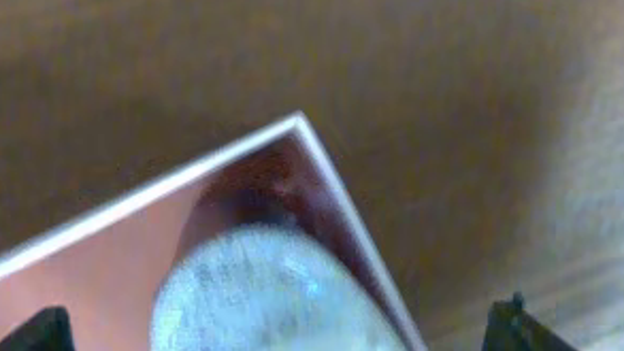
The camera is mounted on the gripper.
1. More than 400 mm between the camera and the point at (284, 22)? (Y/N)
N
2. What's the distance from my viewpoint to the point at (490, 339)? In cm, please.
I'd say 9.5 cm.
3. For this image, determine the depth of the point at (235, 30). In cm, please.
22.4 cm.
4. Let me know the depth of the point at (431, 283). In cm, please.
Its depth is about 23.4 cm.
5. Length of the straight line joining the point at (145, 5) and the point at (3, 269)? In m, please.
About 0.094 m, straight-line.
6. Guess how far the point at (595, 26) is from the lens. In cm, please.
Looks like 23.8 cm.
